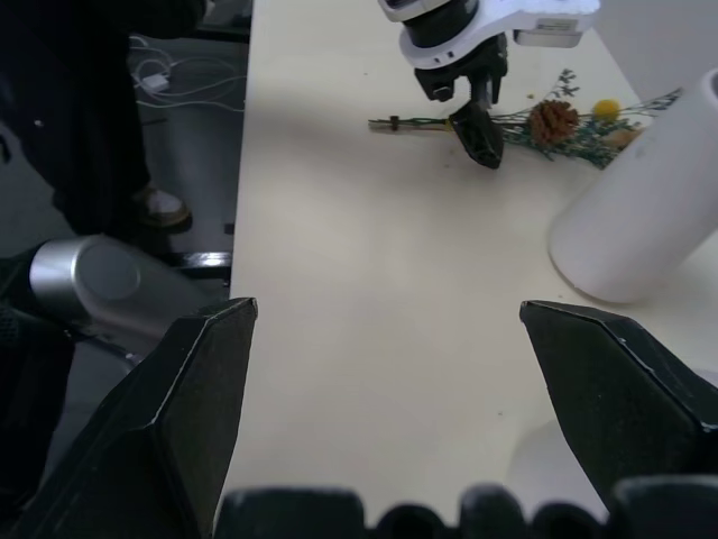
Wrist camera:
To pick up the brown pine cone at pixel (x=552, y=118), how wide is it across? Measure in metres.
0.041
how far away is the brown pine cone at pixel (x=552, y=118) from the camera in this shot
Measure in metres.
0.387
